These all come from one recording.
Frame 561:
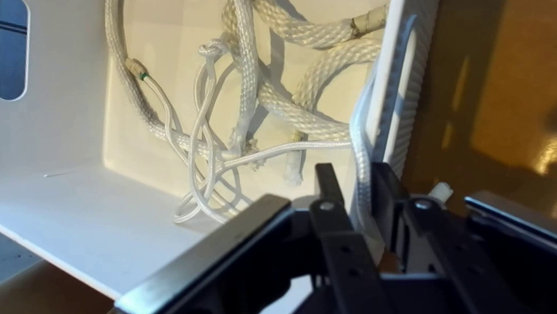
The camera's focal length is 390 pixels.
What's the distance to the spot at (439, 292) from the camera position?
Approximately 86mm.
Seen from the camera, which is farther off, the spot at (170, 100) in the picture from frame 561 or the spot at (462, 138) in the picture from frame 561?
The spot at (170, 100) in the picture from frame 561 lies farther out.
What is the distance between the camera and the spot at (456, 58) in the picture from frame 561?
That's 284mm.
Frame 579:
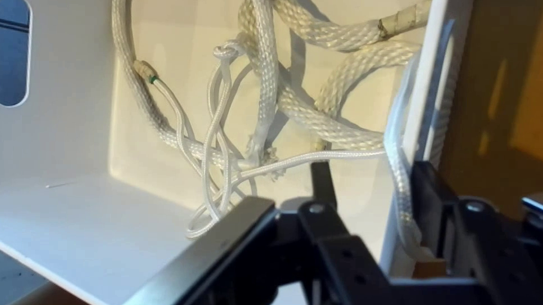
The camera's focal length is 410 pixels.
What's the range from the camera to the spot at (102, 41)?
Maybe 454mm.
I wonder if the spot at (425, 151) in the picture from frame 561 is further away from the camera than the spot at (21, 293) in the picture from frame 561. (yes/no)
No
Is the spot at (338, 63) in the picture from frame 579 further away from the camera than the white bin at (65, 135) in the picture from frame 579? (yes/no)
No
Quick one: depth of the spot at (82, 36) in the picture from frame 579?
The camera is 433mm from the spot at (82, 36) in the picture from frame 579.
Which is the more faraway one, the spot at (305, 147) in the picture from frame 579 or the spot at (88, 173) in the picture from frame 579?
It would be the spot at (88, 173) in the picture from frame 579.
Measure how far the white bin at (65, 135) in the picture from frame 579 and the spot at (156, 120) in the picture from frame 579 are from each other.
They're about 92mm apart.
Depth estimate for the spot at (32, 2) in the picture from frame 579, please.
I'd say 386mm.
